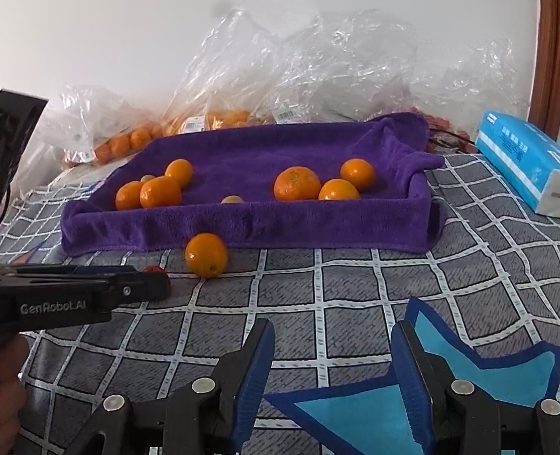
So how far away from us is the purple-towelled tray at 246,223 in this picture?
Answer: The purple-towelled tray at 246,223 sits about 9 inches away.
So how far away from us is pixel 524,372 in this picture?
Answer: Pixel 524,372 sits about 5 inches away.
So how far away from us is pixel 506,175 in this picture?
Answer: Pixel 506,175 sits about 11 inches away.
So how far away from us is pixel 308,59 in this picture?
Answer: Pixel 308,59 sits about 15 inches away.
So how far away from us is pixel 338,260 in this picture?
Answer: Pixel 338,260 sits about 9 inches away.
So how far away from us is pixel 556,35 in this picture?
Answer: Pixel 556,35 sits about 13 inches away.
